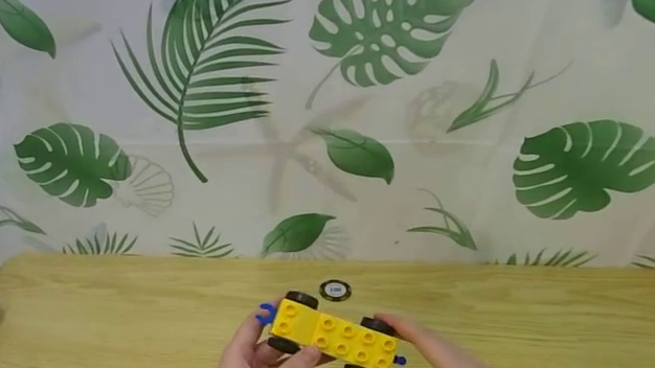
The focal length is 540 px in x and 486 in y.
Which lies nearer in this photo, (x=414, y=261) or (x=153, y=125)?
(x=153, y=125)

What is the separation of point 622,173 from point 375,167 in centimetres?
25.4

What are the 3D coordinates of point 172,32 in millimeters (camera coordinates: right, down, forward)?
(-157, -172, 548)

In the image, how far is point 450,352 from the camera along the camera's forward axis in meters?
0.40

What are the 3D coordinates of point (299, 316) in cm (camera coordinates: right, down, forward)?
(-2.1, 11.3, 41.6)

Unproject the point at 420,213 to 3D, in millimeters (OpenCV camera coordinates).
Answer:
(112, 42, 716)

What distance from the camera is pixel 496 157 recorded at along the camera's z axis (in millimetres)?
665

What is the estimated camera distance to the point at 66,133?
0.62 metres

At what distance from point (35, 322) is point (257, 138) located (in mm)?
388

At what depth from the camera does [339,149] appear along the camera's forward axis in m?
0.65

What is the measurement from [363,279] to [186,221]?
0.817ft

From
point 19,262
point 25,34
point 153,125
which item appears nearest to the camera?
point 25,34

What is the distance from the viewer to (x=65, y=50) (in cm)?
54.6

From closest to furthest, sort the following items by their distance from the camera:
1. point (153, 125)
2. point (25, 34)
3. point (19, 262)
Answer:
point (25, 34) → point (153, 125) → point (19, 262)

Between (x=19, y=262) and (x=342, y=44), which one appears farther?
(x=19, y=262)

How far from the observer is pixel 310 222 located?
725 millimetres

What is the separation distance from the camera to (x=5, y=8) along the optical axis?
0.51 metres

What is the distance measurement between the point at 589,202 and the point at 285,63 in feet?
1.29

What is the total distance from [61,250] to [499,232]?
1.961 ft

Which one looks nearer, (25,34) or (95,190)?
(25,34)

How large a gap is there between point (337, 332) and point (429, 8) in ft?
1.12

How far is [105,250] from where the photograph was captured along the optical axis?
0.74 meters

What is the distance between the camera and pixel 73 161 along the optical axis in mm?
644
